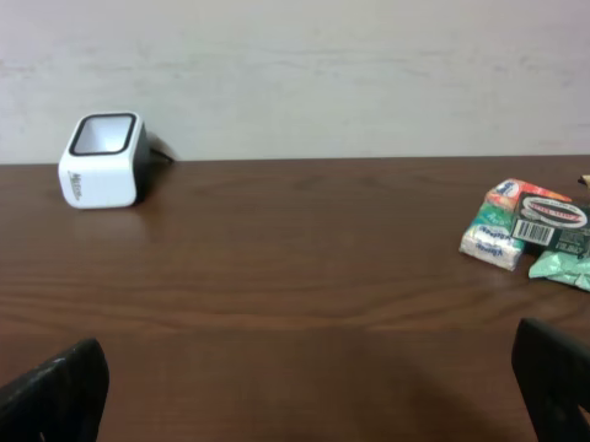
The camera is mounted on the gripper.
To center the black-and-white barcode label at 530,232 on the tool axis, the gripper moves 21.4 cm right and 9.4 cm down.
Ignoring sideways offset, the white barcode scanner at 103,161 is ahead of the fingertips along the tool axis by 37.7 cm.
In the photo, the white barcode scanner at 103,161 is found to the left of the gripper.
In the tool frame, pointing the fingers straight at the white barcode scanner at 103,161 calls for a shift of 23.1 cm left and 6.0 cm down.
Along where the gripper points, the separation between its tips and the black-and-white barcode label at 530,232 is 26.1 cm.
